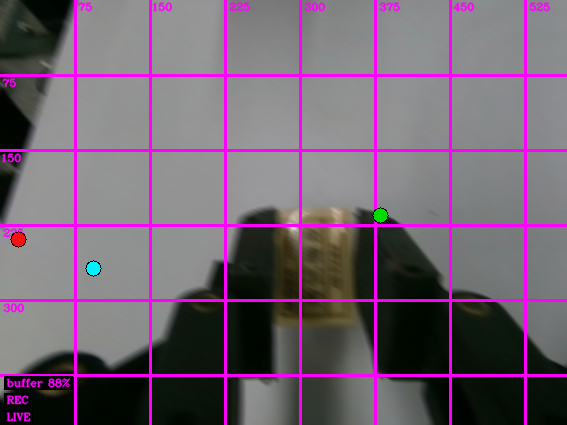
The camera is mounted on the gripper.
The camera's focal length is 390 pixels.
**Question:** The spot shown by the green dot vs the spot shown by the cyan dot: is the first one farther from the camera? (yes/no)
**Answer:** no

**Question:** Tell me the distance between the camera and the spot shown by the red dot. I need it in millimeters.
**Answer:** Along the camera's viewing axis, the spot shown by the red dot is 145 mm out.

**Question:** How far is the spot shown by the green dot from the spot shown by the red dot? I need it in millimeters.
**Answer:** The actual distance between the spot shown by the green dot and the spot shown by the red dot is close to 136 mm.

